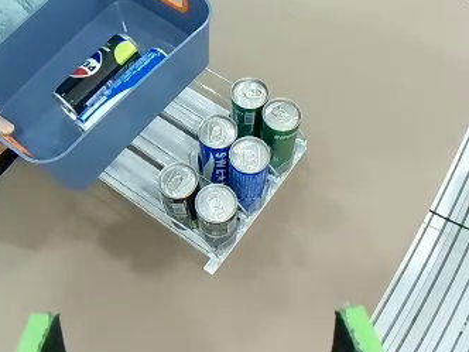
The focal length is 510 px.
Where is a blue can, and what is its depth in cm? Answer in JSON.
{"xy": [249, 153], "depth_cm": 62.9}
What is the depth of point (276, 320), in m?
0.67
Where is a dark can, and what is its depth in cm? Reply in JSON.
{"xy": [218, 129], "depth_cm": 64.7}
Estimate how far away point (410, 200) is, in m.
0.74
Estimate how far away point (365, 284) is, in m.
0.68
